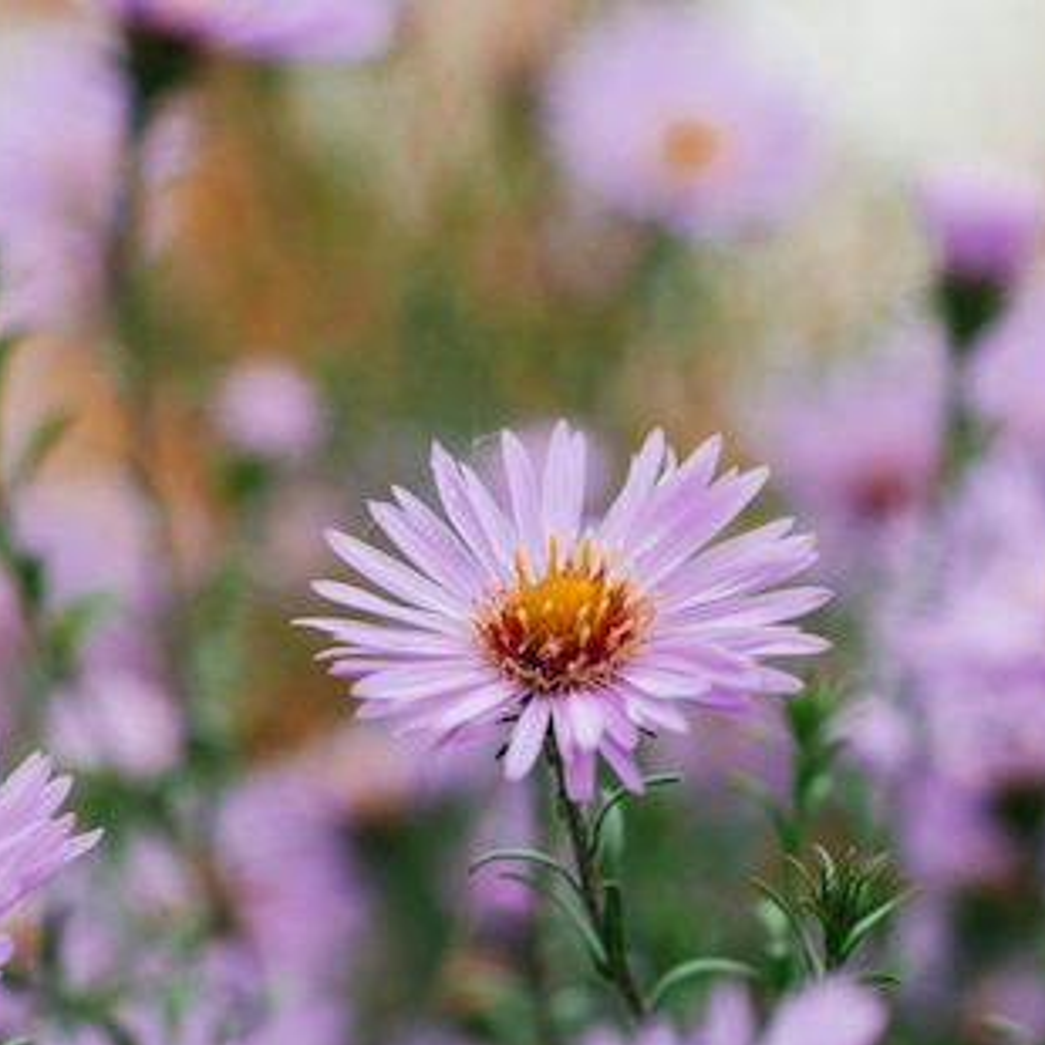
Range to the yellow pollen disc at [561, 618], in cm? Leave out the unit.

21.1

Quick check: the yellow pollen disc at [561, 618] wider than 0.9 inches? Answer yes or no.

No.

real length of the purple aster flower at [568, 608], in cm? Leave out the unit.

3.0

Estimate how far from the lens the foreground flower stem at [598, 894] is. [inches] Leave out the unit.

8.2

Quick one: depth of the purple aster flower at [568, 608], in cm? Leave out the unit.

21.1

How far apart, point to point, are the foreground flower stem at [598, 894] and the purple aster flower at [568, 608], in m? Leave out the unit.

0.017

